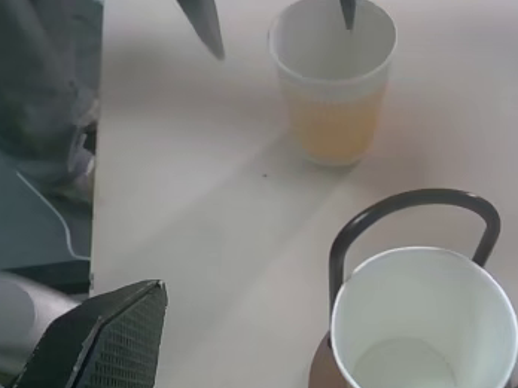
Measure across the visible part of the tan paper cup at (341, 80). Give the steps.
Actual size ≈ 6.1 cm
Opposite edges: (277, 66), (383, 90)
Size in the image = sqrt((383 - 277)^2 + (90 - 66)^2) = 109 px
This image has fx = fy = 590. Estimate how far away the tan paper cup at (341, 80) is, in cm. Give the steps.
Distance from the camera = focal length * actual size / size in the image = 590 * 6.1 / 109 = 33.0 cm
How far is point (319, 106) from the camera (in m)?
0.335
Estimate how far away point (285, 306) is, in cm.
33.6
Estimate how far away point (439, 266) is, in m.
0.249
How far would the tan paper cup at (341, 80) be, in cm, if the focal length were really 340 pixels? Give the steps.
Distance from the camera = focal length * actual size / size in the image = 340 * 6.1 / 109 = 19.0 cm
